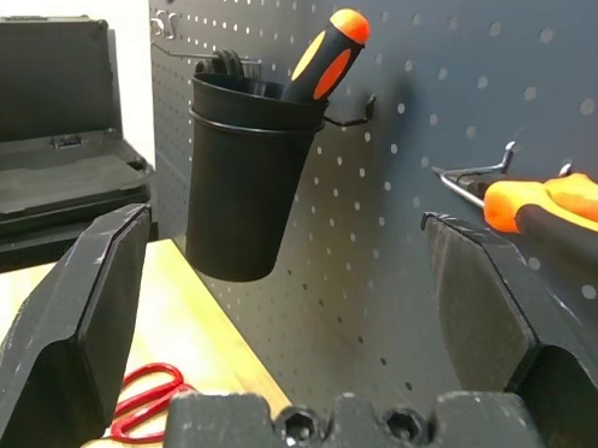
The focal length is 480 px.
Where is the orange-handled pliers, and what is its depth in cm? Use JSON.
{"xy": [140, 408], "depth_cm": 44.8}
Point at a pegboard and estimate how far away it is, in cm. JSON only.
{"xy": [501, 11], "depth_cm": 21.2}
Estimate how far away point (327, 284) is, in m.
0.370
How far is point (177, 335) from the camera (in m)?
0.539
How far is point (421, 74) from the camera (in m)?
0.257
